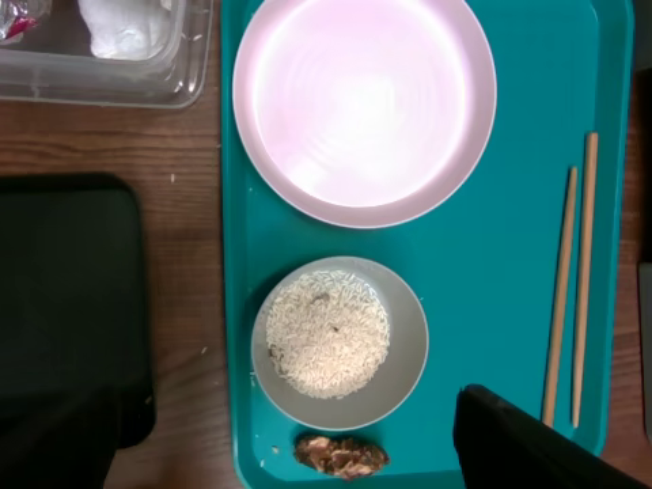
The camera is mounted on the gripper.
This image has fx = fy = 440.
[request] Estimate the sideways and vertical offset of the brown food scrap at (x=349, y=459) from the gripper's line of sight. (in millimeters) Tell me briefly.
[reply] 46mm to the right and 218mm down.
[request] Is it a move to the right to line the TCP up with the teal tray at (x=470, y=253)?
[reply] Yes.
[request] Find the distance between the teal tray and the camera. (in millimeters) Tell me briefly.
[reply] Depth: 344mm.
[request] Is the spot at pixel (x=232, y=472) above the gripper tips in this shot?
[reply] No.
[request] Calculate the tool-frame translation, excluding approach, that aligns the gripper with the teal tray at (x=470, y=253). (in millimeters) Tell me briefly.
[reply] It's 142mm to the right and 85mm down.
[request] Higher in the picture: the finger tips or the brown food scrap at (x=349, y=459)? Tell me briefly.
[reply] The finger tips are higher in the picture.
